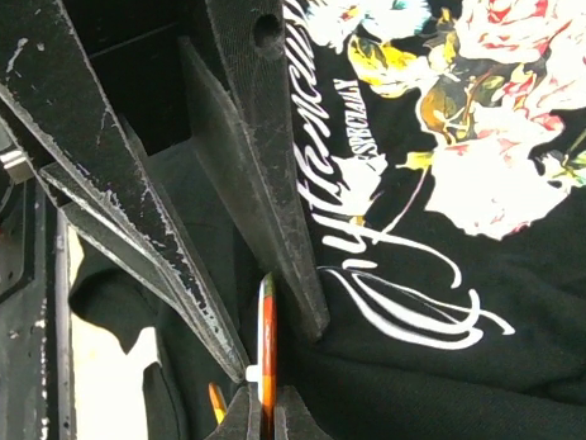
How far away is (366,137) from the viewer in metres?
0.257

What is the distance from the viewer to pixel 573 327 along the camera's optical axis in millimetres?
176

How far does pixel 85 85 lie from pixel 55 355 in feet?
0.933

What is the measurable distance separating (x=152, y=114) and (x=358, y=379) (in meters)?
0.106

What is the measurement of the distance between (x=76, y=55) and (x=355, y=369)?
125 millimetres

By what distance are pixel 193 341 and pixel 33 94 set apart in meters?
0.186

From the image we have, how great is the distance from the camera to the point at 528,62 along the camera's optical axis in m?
0.233

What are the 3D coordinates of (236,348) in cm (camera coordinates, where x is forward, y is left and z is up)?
(14.5, 1.5, -3.4)

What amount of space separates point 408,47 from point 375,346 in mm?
153

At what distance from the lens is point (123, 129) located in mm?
130

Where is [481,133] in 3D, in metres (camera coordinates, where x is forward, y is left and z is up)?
(0.233, -0.078, 0.035)

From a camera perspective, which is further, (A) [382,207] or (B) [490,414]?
(A) [382,207]

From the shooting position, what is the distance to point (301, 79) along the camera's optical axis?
0.268m

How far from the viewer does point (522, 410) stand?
160mm

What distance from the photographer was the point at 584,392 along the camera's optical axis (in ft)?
0.529

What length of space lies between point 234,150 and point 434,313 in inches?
3.92

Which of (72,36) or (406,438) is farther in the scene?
(406,438)

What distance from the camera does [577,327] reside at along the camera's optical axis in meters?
0.176

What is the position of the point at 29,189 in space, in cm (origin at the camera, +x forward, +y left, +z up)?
(43.7, 21.2, 2.4)

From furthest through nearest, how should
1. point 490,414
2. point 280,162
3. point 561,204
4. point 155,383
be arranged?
point 155,383 > point 561,204 > point 490,414 > point 280,162

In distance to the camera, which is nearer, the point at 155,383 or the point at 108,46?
the point at 108,46

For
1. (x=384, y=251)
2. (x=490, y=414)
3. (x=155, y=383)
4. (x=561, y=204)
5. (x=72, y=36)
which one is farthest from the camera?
(x=155, y=383)

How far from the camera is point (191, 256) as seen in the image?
0.446ft
